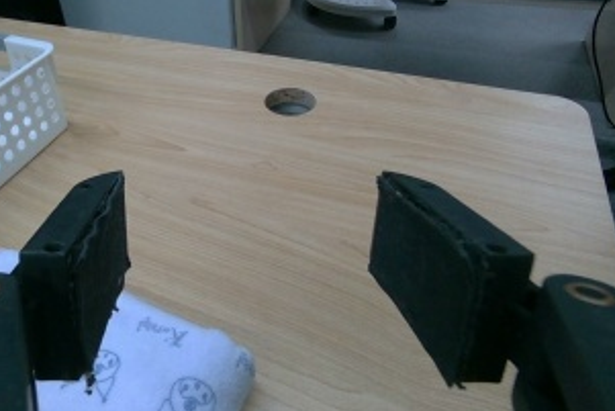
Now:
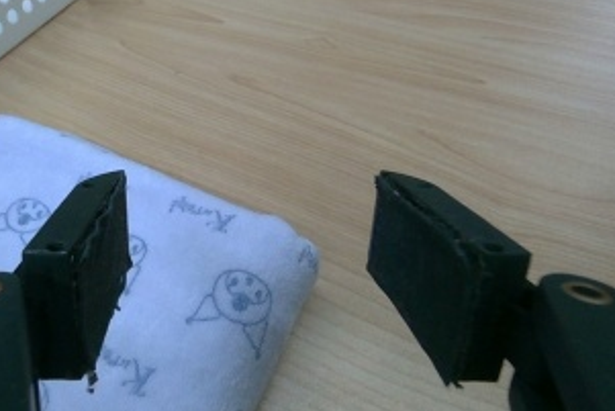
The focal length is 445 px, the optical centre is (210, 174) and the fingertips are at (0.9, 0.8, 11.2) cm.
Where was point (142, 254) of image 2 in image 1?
[115, 368]
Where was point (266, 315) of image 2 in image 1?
out of view
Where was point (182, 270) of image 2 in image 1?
[147, 380]
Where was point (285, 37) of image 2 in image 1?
[235, 162]
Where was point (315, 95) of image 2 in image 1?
[260, 213]
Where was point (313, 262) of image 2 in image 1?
[249, 366]
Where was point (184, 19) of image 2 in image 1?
[153, 148]
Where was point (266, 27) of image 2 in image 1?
[220, 153]
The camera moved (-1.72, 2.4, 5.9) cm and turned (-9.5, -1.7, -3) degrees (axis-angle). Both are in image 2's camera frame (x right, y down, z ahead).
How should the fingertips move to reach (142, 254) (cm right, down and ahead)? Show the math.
In image 1: (115, 368)
Lens distortion: small
Without the rotation = (115, 368) rotated by (9.5, 1.7, 3) degrees = (126, 280)
Disparity in y = 280 - 254 = 26 px
Pixels from centre = 280 - 174 = 106 px
Depth = (focal length * move down - pixels from centre * move ahead) / disparity = (445 * 2.4 - 106 * 5.9) / 26 = (1068 - 625.4) / 26 = 442.6 / 26 = 17.0 cm
Right of the camera = (x - centre x) * depth / focal length = (142 - 210) * 17.0 / 445 = -2.6 cm
Down from the camera = (y - centre y) * depth / focal length = (254 - 174) * 17.0 / 445 = 3.1 cm
From the fingertips = (right, down, depth) - fingertips = (-2.6, 3.1, 17.0) - (0.9, 0.8, 11.2) = (-3.5, 2.3, 5.8) cm
Is that point where the fingertips would close? no
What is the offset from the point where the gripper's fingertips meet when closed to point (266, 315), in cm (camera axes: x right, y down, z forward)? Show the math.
In image 1: out of view, so can't triangulate
Estimated depth ~ 14.9 cm
Right of the camera = (x - centre x) * depth / focal length = (266 - 210) * 14.9 / 445 = 1.9 cm
Down from the camera = (y - centre y) * depth / focal length = (315 - 174) * 14.9 / 445 = 4.7 cm
From the fingertips = (right, down, depth) - fingertips = (1.9, 4.7, 14.9) - (0.9, 0.8, 11.2) = (1.0, 3.9, 3.7) cm
Is that point where the fingertips would close? no
